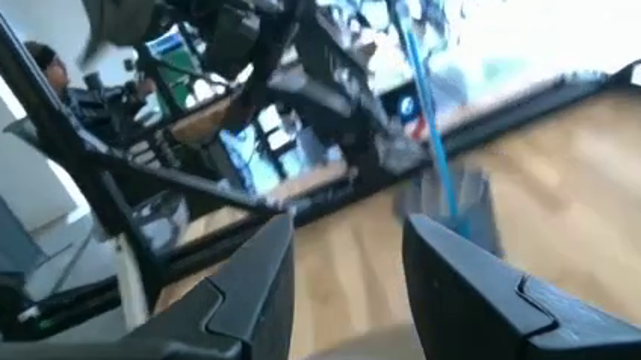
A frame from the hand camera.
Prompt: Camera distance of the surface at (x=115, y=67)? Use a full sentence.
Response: From the look of it, the surface at (x=115, y=67) is 1831 millimetres from the camera.

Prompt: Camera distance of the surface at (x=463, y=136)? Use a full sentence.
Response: The distance between the camera and the surface at (x=463, y=136) comes out to 722 millimetres.

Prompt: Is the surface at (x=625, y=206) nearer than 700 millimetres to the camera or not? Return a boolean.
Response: True

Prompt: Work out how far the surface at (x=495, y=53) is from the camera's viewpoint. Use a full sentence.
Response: Seen from the camera, the surface at (x=495, y=53) lies at a depth of 3299 millimetres.

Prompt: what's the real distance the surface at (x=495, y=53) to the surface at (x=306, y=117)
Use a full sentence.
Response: The distance of the surface at (x=495, y=53) from the surface at (x=306, y=117) is about 2997 millimetres.

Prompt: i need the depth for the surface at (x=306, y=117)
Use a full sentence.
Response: The surface at (x=306, y=117) sits 658 millimetres from the camera.

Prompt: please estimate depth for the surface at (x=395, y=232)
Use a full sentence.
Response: From where the picture was taken, the surface at (x=395, y=232) is about 621 millimetres away.

